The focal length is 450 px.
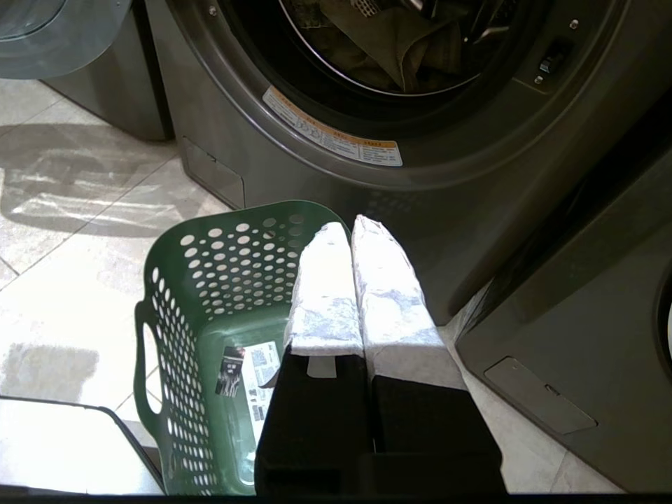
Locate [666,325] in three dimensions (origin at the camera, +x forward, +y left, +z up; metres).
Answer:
(0.520, -0.370, -0.082)

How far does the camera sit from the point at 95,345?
2.661ft

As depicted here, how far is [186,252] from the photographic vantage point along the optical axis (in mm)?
644

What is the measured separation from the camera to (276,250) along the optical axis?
0.732 m

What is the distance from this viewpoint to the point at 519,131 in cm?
53.7

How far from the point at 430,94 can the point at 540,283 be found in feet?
1.038

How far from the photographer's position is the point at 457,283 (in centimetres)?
76.9

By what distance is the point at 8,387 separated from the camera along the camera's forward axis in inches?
29.54

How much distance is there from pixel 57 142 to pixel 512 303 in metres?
1.040

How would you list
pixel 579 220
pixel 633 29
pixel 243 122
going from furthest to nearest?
pixel 243 122 → pixel 579 220 → pixel 633 29

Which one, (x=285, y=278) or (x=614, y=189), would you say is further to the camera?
(x=285, y=278)

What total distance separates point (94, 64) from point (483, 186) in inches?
32.30

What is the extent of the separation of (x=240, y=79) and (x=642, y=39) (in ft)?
1.764

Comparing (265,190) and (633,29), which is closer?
(633,29)

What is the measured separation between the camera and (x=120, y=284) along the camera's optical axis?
2.881 ft

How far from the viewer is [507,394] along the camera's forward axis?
2.774 ft

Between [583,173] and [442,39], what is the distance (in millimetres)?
347

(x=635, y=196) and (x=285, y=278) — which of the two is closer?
(x=635, y=196)

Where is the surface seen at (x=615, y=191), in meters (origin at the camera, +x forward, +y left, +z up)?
(0.495, -0.299, 0.065)

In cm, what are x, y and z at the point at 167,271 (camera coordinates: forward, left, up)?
(62.8, 24.2, -2.7)

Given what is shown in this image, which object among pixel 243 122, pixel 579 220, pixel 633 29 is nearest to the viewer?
pixel 633 29

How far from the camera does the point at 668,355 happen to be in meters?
0.545

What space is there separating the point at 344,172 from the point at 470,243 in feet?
0.717
